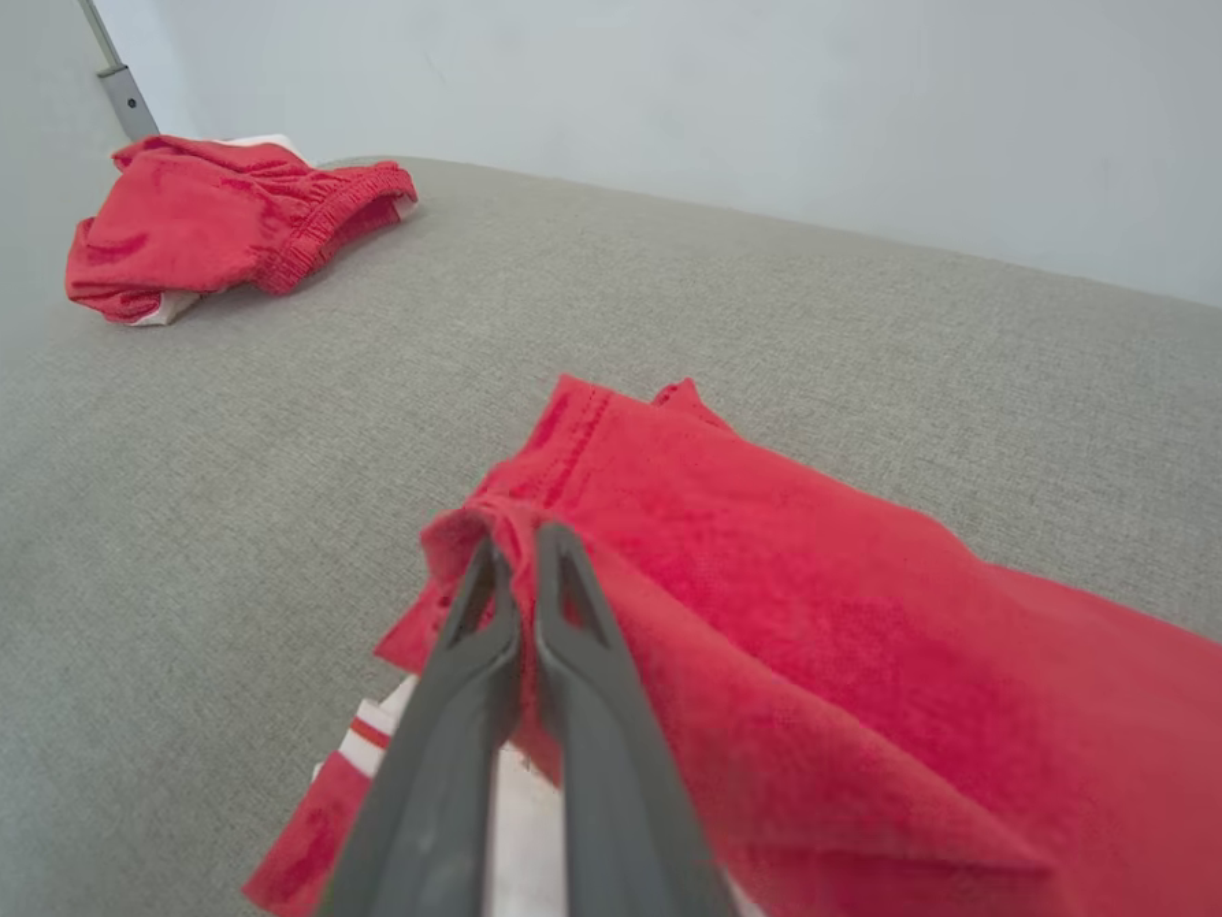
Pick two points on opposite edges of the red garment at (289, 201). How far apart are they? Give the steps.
True size ~ 19.7 cm
Endpoints: (74, 243), (410, 178)
Size in pixels = sqrt((410 - 74)**2 + (243 - 178)**2) = 342 px
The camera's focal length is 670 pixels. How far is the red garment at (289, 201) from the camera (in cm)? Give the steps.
Depth = focal length * true size / size in pixels = 670 * 19.7 / 342 = 38.6 cm
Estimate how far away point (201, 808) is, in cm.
19.2
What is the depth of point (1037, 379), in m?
0.245
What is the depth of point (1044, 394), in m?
0.239
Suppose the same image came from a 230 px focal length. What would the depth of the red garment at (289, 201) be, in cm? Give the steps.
Depth = focal length * true size / size in pixels = 230 * 19.7 / 342 = 13.2 cm
